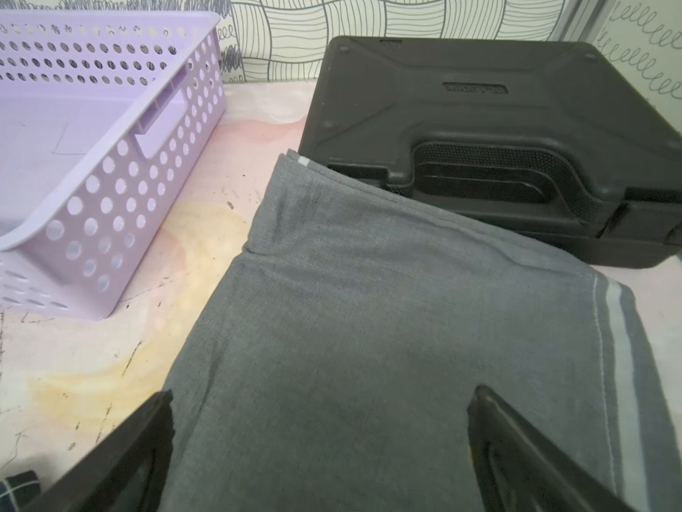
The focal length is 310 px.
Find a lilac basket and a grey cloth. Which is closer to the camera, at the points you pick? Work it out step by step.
Lilac basket: at (46, 118), depth ≈ 33.3 cm
Grey cloth: at (382, 303), depth ≈ 19.1 cm
Comparison: 19.1 < 33.3
Closer to the camera: grey cloth
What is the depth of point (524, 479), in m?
0.070
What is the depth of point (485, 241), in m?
0.199
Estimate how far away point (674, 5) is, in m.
0.262
